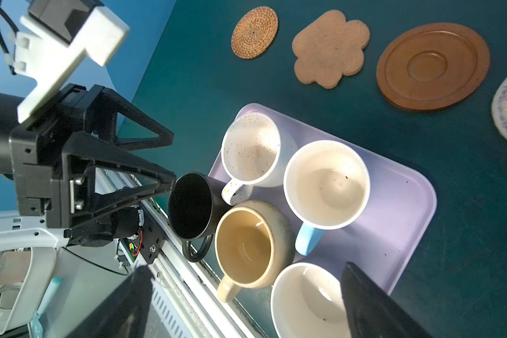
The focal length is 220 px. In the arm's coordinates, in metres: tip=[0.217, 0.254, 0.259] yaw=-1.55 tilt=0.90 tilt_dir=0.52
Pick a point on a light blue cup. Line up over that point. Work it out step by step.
Light blue cup: pixel (326, 185)
Spot straight below the gripper: (333, 238)
Offset right in the picture: about 0.001 m
Offset up in the picture: about 0.067 m
Picture right, in the arm's axes = (cos(yaw), sin(yaw)) = (cos(-1.55), sin(-1.55)) = (0.021, -1.000)
Picture up, in the arm's axes = (-sin(yaw), cos(yaw)) = (1.000, 0.021)
Move = offset right * picture right + offset up * picture up = 0.001 * (0.021, -1.000) + 0.067 * (1.000, 0.021) = (0.067, 0.000) m
Target = tip + move = (0.217, 0.254) + (0.067, 0.000) = (0.284, 0.254) m
Length of the move = sqrt(0.067^2 + 0.000^2) = 0.067 m
Lined up already (within 0.02 m)? 0.067 >= 0.02, so no
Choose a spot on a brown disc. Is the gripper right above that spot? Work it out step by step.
Brown disc: pixel (434, 63)
Spot straight below the gripper: (333, 238)
Offset right in the picture: about 0.146 m
Offset up in the picture: about 0.197 m
Picture right, in the arm's axes = (cos(yaw), sin(yaw)) = (cos(-1.55), sin(-1.55)) = (0.021, -1.000)
Picture up, in the arm's axes = (-sin(yaw), cos(yaw)) = (1.000, 0.021)
Move = offset right * picture right + offset up * picture up = 0.146 * (0.021, -1.000) + 0.197 * (1.000, 0.021) = (0.200, -0.142) m
Target = tip + move = (0.217, 0.254) + (0.200, -0.142) = (0.417, 0.112) m
Length of the move = sqrt(0.200^2 + (-0.142)^2) = 0.245 m
Lined up (within 0.02 m)? 0.245 >= 0.02, so no
